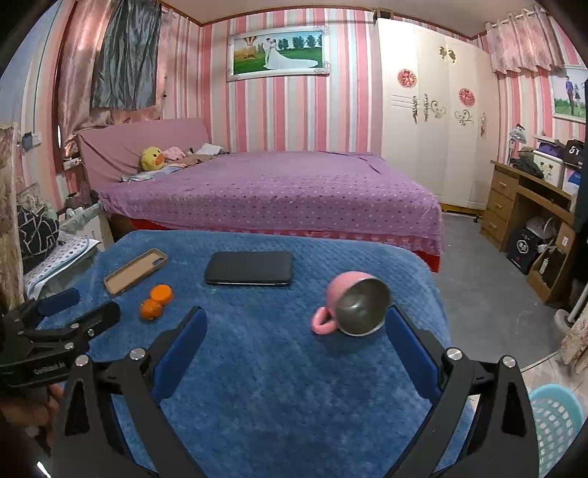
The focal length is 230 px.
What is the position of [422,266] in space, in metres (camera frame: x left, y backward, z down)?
(-0.264, -0.415, 0.050)

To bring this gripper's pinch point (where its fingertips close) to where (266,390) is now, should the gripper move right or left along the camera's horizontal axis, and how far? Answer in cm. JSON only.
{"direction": "left", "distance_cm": 3.1}

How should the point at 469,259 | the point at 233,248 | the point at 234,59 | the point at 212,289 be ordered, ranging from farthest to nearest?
the point at 234,59
the point at 469,259
the point at 233,248
the point at 212,289

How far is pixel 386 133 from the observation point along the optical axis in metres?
1.932

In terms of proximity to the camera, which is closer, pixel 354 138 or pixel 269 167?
pixel 269 167

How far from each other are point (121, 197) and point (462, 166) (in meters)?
3.098

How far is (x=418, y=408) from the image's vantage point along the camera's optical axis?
16.3 cm

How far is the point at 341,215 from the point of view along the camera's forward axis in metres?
0.963

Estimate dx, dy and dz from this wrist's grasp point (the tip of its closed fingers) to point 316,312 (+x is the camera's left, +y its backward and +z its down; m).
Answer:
(-0.030, -0.175, 0.062)

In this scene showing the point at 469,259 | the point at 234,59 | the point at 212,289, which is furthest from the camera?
the point at 234,59

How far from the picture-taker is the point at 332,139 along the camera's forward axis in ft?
8.498

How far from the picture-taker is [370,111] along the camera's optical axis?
2.349 m

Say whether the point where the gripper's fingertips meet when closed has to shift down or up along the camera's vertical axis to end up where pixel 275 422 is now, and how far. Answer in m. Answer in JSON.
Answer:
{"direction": "down", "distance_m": 0.141}

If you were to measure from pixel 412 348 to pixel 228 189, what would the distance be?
42.11 inches

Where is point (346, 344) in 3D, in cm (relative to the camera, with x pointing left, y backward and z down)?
(-6.3, -25.4, 12.7)

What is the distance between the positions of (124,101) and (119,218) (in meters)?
1.045

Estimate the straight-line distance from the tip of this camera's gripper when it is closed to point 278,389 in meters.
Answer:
0.145

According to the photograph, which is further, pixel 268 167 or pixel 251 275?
pixel 268 167

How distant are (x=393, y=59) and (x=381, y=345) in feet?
8.216

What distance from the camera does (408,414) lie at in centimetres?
16.1

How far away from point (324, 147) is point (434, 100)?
1474 mm

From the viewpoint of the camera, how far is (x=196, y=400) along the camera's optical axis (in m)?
0.182

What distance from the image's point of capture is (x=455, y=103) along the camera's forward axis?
160.5 cm

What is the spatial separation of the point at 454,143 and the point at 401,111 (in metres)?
0.690

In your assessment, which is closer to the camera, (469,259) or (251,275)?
(251,275)

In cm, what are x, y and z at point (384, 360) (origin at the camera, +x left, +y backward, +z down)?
(-10.6, -22.6, 14.1)

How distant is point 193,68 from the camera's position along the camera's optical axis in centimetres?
216.4
